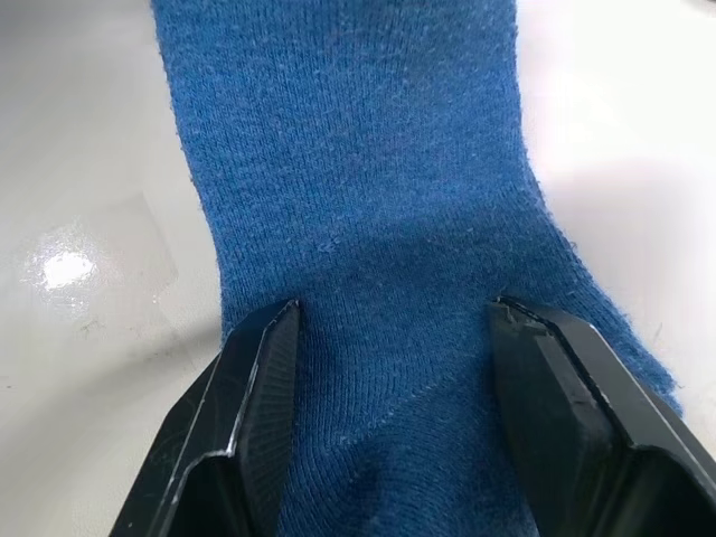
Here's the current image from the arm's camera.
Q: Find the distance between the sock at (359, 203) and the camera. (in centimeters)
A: About 10.1 centimeters.
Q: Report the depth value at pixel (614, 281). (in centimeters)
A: Estimated at 9.9 centimeters.
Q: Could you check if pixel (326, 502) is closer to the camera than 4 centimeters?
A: no
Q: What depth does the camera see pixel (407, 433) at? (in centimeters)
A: Roughly 8.8 centimeters.
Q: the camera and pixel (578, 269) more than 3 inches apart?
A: yes
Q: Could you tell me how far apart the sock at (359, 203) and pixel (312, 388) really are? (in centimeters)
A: 4.2 centimeters or so.
